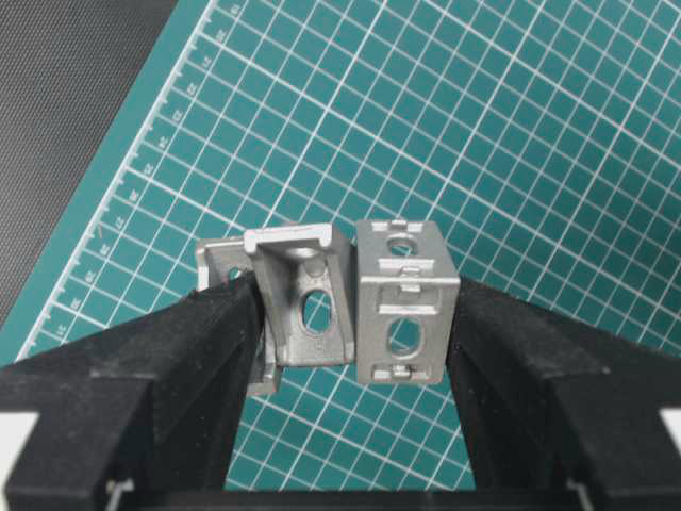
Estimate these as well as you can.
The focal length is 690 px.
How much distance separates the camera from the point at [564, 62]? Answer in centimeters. 24.2
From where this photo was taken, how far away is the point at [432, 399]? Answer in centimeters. 24.8
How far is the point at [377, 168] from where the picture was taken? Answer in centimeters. 23.4
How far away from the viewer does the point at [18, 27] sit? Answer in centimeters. 21.5
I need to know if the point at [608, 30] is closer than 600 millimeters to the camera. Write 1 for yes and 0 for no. 1
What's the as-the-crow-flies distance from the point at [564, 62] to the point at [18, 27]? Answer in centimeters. 18.1
